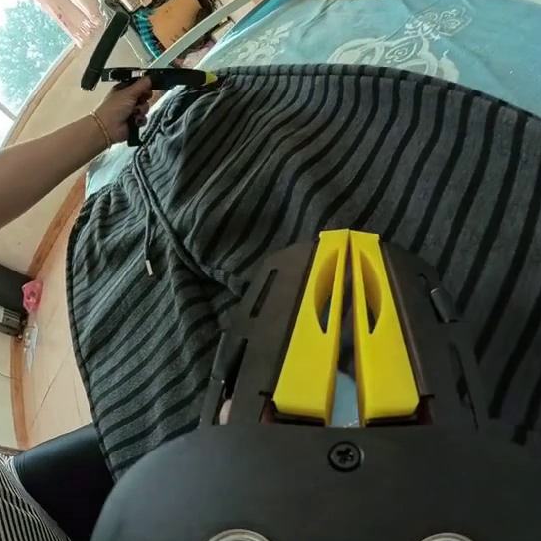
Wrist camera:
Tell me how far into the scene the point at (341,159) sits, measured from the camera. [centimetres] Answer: 28.8
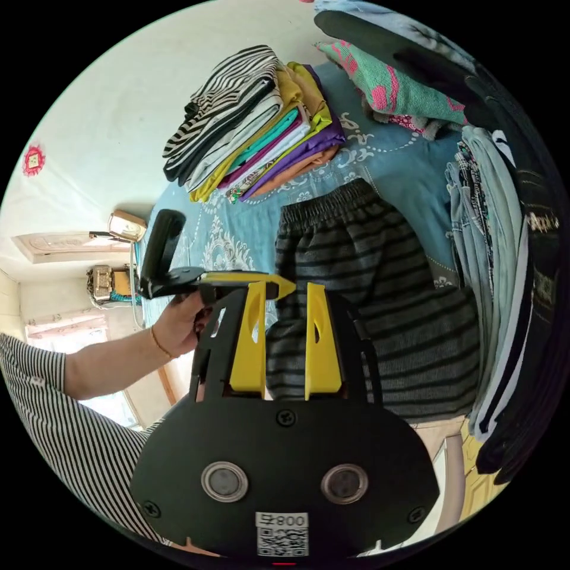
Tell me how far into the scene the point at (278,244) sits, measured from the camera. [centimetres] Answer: 35.4
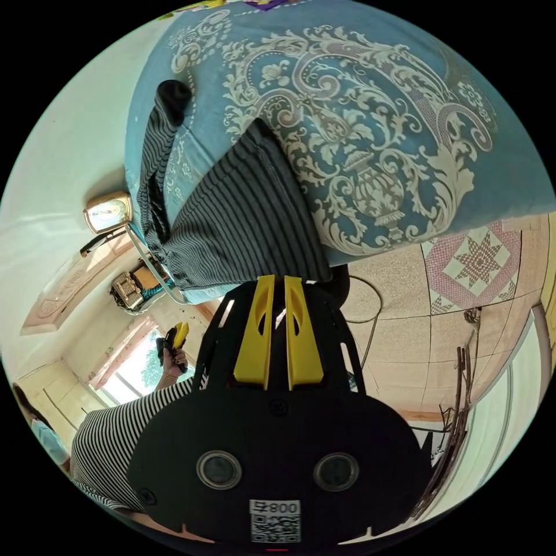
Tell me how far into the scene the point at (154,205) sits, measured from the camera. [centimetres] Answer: 54.6
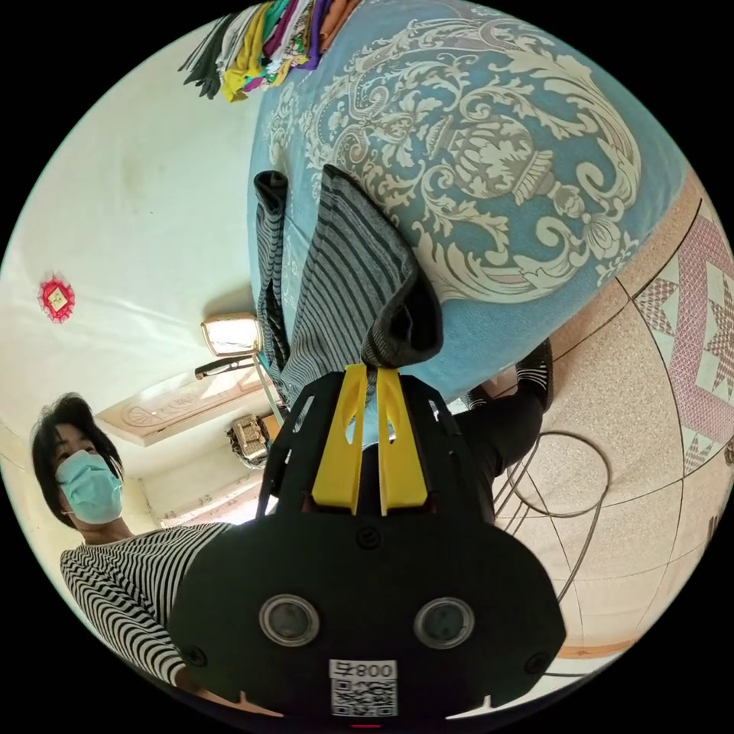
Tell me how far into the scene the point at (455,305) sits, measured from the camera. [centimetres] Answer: 18.2
